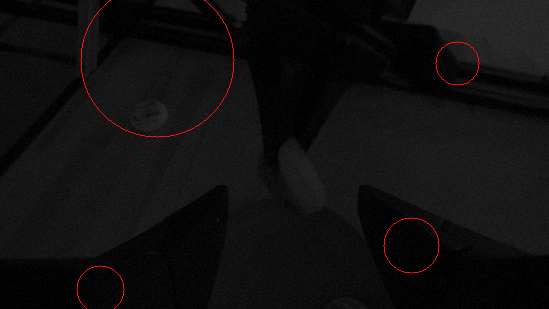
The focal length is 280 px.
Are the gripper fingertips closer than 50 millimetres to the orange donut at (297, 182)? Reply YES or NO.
YES

